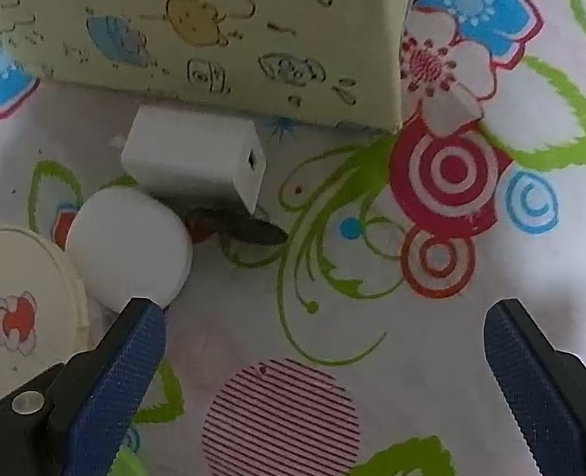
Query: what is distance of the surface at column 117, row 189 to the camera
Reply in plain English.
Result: Estimated at 18.1 cm.
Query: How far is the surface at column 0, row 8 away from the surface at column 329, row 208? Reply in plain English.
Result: About 16.6 cm.
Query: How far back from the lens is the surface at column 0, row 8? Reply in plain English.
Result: Maybe 15.4 cm.
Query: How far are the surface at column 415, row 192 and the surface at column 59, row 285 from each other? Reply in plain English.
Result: That's roughly 13.8 cm.
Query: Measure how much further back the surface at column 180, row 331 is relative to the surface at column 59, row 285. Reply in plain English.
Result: The gap is 3.0 cm.
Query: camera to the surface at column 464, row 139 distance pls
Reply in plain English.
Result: I'd say 18.6 cm.
